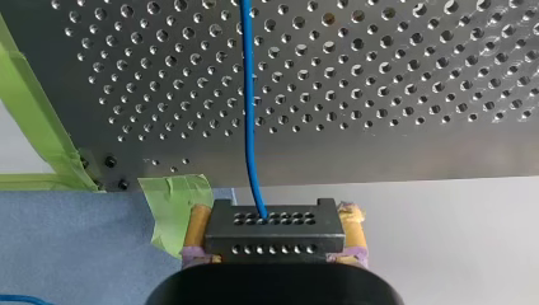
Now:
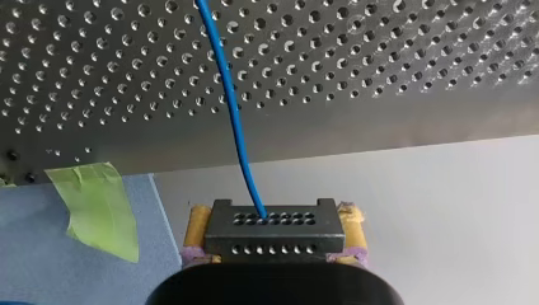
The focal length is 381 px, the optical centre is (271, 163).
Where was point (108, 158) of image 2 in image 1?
[203, 170]
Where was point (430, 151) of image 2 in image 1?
[538, 182]
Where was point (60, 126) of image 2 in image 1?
[161, 136]
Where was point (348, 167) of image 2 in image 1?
[447, 193]
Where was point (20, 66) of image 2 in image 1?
[135, 75]
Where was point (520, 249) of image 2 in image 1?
out of view
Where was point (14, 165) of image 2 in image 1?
[109, 172]
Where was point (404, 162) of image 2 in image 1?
[509, 191]
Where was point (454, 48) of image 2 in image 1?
out of view
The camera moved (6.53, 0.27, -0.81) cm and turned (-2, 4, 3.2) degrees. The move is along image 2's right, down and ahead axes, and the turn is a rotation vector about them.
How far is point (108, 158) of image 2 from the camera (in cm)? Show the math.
Same point in image 1: (203, 170)
Lens distortion: small
Corrected for the turn = (203, 170) rotated by (2, -4, -3.2) degrees = (175, 161)
Parallax in x = 175 - 108 = 67 px
Pixels from centre = 175 - 271 = -96 px
Depth = (focal length * move right - pixels from centre * move ahead) / parallax = (381 * 6.53 - (-96) * (-0.81)) / 67 = (2487.93 - 77.76) / 67 = 2410.17 / 67 = 36.0 cm
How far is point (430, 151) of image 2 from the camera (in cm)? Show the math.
Same point in image 1: (538, 182)
Lens distortion: small
Corrected for the turn = (538, 182) rotated by (2, -4, -3.2) degrees = (500, 155)
Parallax in x = 500 - 430 = 70 px
Pixels from centre = 500 - 271 = 229 px
Depth = (focal length * move right - pixels from centre * move ahead) / parallax = (381 * 6.53 - 229 * (-0.81)) / 70 = (2487.93 - (-185.49)) / 70 = 2673.42 / 70 = 38.2 cm
